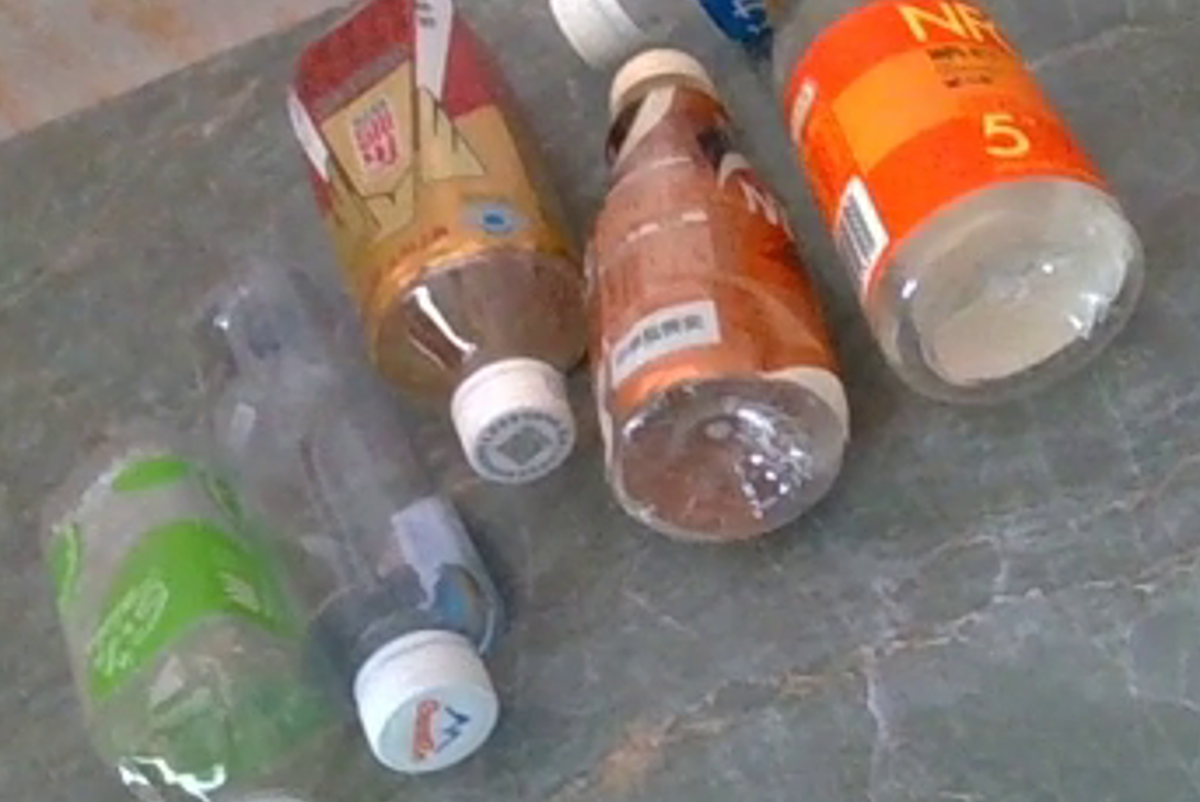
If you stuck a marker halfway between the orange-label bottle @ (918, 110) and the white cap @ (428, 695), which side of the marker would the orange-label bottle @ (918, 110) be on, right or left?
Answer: Right.
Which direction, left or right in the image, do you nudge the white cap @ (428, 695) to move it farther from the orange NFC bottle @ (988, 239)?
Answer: Left.
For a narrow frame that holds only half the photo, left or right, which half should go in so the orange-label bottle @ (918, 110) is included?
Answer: Right.
